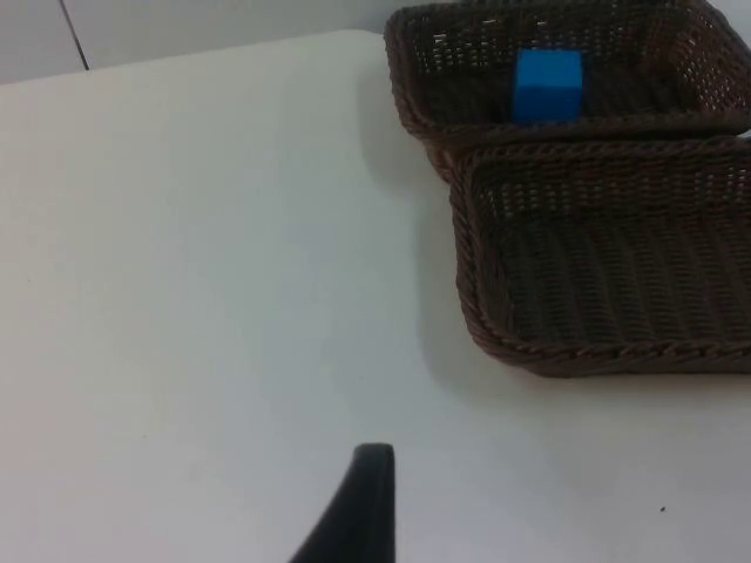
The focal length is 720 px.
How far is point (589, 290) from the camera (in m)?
0.497
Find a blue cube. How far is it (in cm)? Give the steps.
Position in the image: (548, 75)
Opposite edges: (514, 87), (581, 87)
Size in the image = 581 − 514 = 67 px
Real size ≈ 5.1 cm
Distance from the camera = focal length × real size ÷ size in the image = 720 × 5.1 ÷ 67 = 54.8 cm
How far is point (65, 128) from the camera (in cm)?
64.9
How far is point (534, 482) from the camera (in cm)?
42.1
